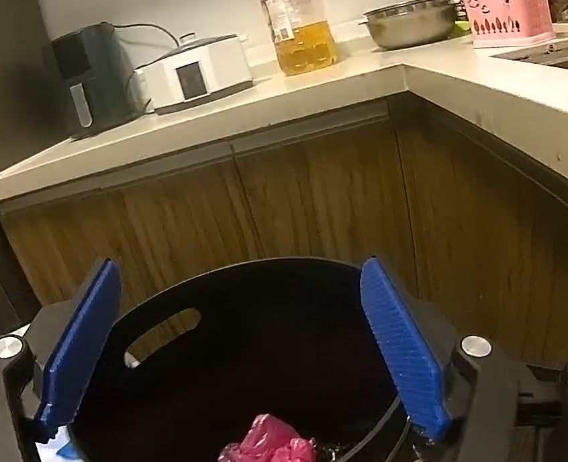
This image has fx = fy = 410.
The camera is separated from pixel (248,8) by 1111mm.
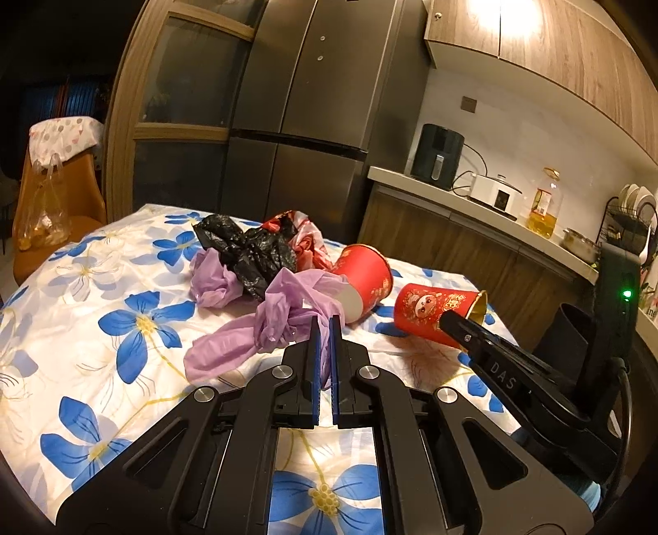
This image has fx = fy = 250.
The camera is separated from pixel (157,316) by 190mm.
